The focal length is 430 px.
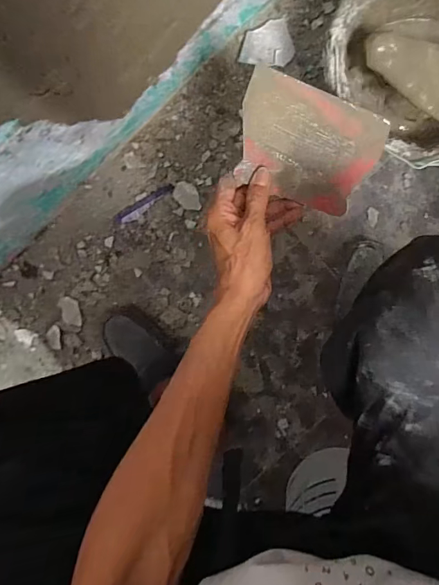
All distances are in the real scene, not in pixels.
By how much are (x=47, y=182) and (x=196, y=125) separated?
250 mm

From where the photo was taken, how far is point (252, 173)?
463 millimetres

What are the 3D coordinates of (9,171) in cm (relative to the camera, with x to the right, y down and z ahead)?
(-26.8, -16.5, 58.5)

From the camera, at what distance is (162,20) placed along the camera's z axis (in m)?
0.511

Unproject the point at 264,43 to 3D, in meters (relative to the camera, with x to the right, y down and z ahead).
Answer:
(0.073, -0.423, 0.649)

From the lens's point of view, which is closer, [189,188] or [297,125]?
[297,125]

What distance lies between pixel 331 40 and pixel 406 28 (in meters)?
0.155

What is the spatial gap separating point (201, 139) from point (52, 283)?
363 millimetres

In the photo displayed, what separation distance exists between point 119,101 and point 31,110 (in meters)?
0.153

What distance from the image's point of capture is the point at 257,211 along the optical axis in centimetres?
44.6

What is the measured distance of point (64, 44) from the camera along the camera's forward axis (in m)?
0.446

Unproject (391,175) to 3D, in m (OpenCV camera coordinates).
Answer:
(0.290, -0.199, 0.660)

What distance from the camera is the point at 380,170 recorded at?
66.2cm

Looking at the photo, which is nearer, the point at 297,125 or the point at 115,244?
the point at 297,125

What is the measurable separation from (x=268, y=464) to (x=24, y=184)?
59.8 cm

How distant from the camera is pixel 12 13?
1.224 ft

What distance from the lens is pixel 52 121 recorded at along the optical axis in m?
0.553

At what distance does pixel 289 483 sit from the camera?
79.1 cm

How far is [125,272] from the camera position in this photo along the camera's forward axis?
31.01 inches

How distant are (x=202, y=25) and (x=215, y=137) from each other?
7.28 inches
